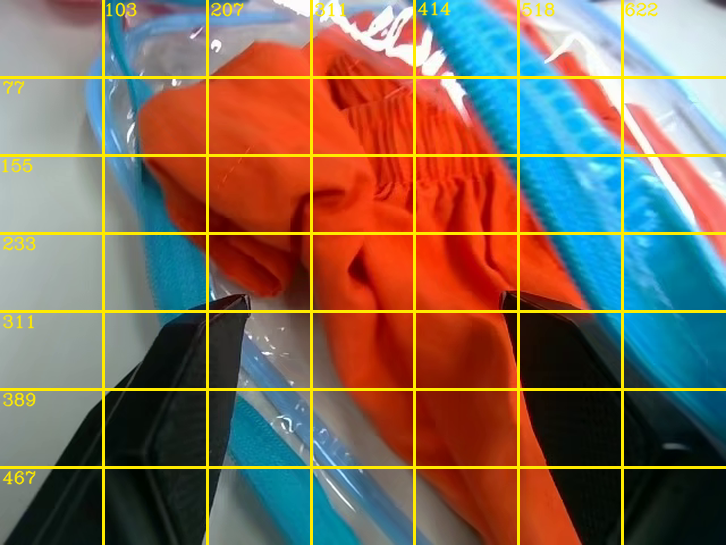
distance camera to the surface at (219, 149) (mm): 99
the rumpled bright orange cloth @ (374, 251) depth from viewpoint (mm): 117
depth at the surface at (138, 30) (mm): 142
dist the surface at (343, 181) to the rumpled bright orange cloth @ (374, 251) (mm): 22
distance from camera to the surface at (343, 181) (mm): 104
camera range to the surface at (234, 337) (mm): 87
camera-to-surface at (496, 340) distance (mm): 102
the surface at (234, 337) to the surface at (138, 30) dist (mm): 114
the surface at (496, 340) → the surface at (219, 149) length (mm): 75
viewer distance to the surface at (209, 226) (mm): 112
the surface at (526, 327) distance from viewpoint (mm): 86
